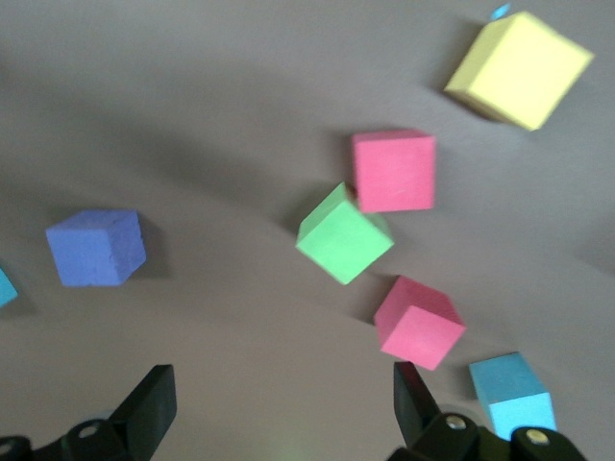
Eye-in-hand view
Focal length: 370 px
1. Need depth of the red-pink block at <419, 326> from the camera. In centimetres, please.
Estimated at 35.3 cm.
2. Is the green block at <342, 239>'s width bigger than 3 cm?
Yes
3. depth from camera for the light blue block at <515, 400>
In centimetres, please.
37.7 cm or so.
